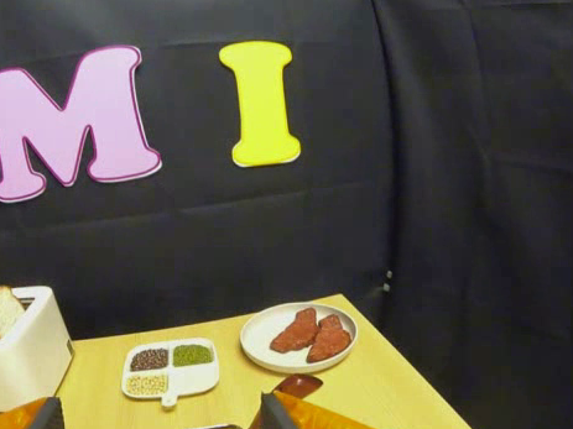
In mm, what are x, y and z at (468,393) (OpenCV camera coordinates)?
(515, 492, 852)

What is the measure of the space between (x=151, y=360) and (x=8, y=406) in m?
0.26

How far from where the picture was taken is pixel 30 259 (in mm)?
693

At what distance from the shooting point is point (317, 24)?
2.662 feet

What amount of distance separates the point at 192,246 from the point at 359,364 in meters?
0.45

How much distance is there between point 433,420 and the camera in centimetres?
43.2

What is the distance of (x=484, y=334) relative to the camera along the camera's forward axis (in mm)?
823

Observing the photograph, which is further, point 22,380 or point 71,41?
point 71,41

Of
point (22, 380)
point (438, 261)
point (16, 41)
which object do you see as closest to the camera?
point (22, 380)

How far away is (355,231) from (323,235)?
0.09m

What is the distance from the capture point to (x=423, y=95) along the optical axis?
853 millimetres

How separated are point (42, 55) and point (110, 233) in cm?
44.6

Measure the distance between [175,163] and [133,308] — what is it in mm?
373

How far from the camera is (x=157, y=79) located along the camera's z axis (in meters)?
0.71

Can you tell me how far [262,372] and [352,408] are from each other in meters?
0.16

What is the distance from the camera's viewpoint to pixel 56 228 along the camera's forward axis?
0.70 m

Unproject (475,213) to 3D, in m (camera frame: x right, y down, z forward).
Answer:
(0.433, -0.006, 0.818)

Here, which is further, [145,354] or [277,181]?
[277,181]

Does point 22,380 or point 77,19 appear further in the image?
point 77,19

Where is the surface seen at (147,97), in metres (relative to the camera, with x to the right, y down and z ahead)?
(-0.259, -0.267, 0.715)

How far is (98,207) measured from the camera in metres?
0.73

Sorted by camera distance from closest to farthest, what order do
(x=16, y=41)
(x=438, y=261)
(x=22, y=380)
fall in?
(x=22, y=380) → (x=16, y=41) → (x=438, y=261)

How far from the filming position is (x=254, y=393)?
52.6cm
